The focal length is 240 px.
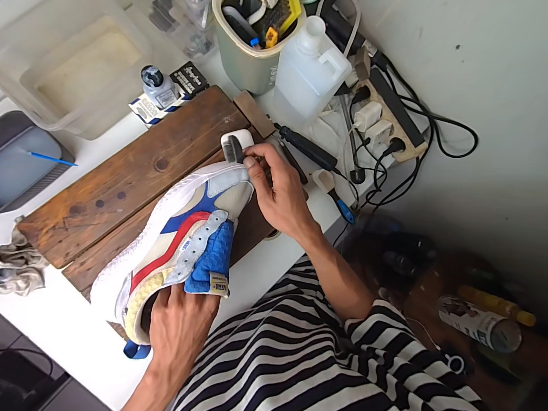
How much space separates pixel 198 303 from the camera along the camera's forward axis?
0.998 ft

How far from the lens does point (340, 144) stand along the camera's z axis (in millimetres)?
511

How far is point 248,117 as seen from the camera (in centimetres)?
44.9

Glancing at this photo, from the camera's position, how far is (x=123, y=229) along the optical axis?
41.4 cm

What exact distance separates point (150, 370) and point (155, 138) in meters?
0.354

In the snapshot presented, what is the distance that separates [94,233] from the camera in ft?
1.333

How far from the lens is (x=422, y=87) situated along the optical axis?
1.721ft

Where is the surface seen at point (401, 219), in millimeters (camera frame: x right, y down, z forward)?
(542, 59, 998)

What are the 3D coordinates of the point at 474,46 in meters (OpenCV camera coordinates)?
(0.349, -0.276, 0.409)

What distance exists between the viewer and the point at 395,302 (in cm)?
111.9

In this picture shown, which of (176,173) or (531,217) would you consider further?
(531,217)

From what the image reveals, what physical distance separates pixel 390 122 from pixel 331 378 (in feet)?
1.511

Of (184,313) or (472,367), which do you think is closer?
(184,313)

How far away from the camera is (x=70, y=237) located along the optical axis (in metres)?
0.398

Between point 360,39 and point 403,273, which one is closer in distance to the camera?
point 360,39

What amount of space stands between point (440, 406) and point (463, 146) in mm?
532

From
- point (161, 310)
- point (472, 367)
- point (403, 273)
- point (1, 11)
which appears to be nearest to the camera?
point (161, 310)

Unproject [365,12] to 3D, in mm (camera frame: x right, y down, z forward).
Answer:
(195, -413, 504)

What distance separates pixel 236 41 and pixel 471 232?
98.2 cm

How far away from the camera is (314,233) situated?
338 millimetres

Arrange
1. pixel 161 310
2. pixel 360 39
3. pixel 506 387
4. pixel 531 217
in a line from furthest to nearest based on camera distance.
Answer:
pixel 506 387 > pixel 531 217 > pixel 360 39 > pixel 161 310

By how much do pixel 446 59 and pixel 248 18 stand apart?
1.257ft

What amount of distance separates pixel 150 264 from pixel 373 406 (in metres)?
0.298
